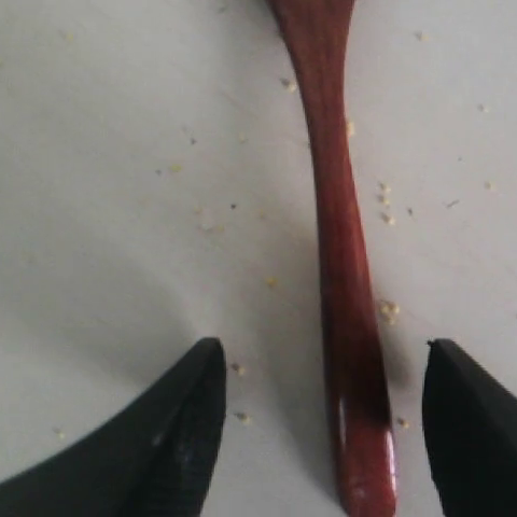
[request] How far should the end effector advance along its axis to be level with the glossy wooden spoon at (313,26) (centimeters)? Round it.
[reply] Approx. 3cm
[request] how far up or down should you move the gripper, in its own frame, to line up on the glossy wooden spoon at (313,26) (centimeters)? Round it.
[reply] Up 7cm
